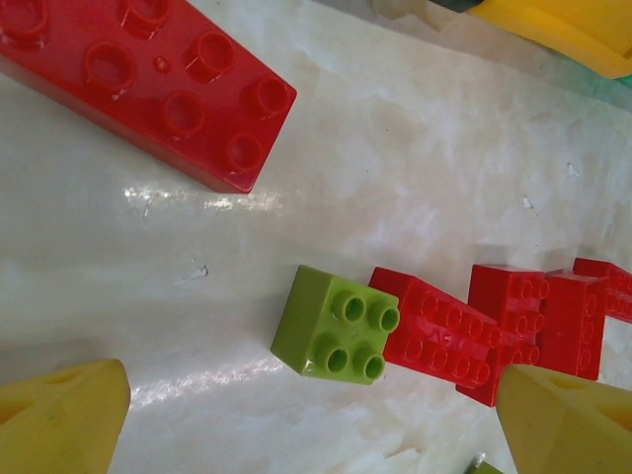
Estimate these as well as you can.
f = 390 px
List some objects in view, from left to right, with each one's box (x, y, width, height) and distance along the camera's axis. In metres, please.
1. red toy brick: [0, 0, 296, 193], 0.083 m
2. green toy brick: [272, 266, 128, 119], 0.119 m
3. red toy brick: [369, 268, 132, 119], 0.146 m
4. red toy brick: [457, 265, 92, 141], 0.176 m
5. red toy brick: [538, 273, 70, 107], 0.214 m
6. red toy brick: [574, 258, 58, 65], 0.241 m

